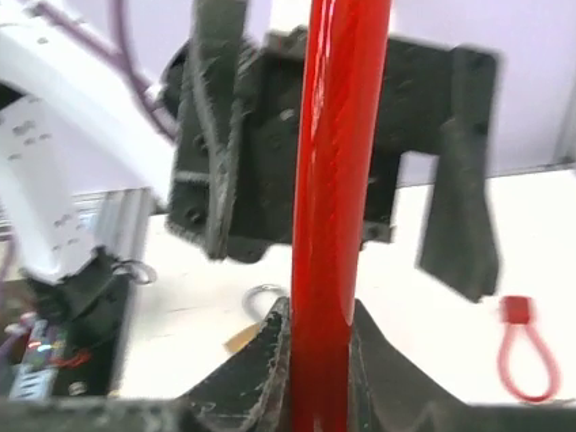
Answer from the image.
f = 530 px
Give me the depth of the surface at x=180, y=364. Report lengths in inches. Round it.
25 inches
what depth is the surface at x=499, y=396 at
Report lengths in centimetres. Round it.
55 centimetres
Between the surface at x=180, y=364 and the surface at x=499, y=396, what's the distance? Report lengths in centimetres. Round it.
37 centimetres
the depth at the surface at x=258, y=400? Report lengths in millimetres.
77 millimetres
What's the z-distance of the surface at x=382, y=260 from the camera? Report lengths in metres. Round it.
0.73 metres
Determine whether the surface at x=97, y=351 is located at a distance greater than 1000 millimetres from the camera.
Nope
